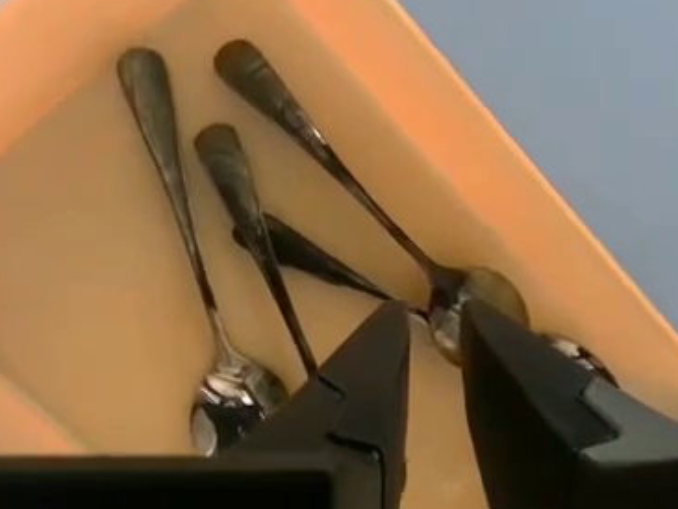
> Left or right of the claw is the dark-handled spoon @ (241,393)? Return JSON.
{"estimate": "left"}
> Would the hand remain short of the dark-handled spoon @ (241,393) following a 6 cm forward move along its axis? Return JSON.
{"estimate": true}
